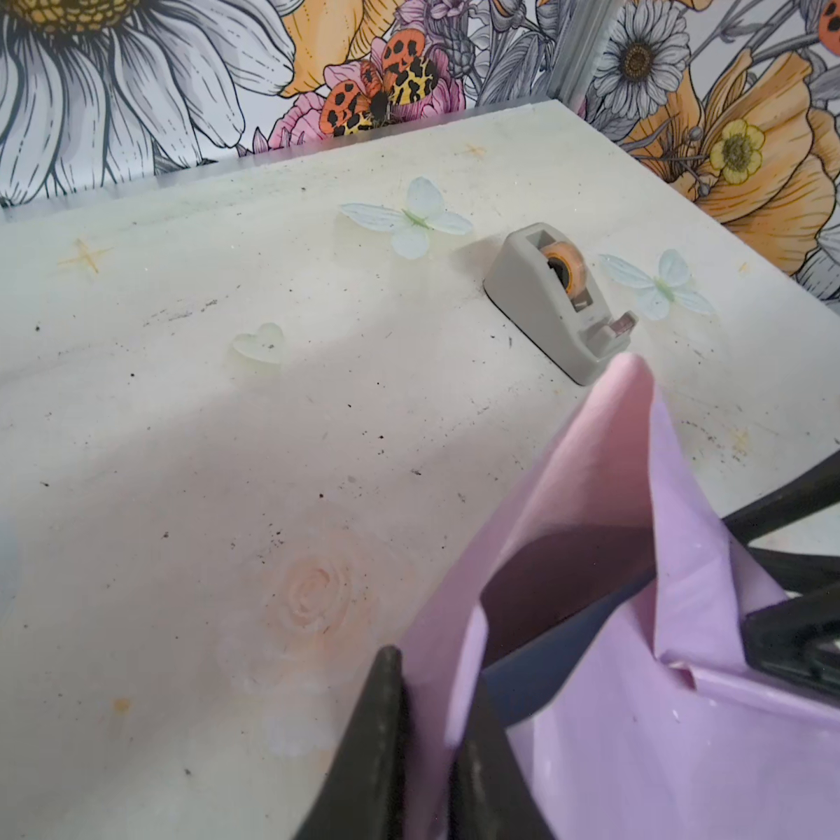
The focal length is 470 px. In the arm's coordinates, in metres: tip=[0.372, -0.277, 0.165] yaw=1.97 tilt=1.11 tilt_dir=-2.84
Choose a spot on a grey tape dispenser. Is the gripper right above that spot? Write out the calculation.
Grey tape dispenser: pixel (560, 305)
Where the gripper would land: (421, 677)
Gap right in the picture ≈ 0.126 m
Gap up in the picture ≈ 0.244 m
Picture right, in the arm's axes = (cos(yaw), sin(yaw)) = (cos(1.97), sin(1.97)) = (-0.389, 0.921)
Picture up, in the arm's axes = (-sin(yaw), cos(yaw)) = (-0.921, -0.389)
Move = gap right × picture right + gap up × picture up = 0.126 × (-0.389, 0.921) + 0.244 × (-0.921, -0.389) = (-0.274, 0.021) m
New position = tip + move = (0.372, -0.277) + (-0.274, 0.021) = (0.098, -0.256) m
Length of the move = √((-0.274)² + 0.021²) = 0.275 m
Lined up (within 0.02 m)? 0.275 ≥ 0.02, so no
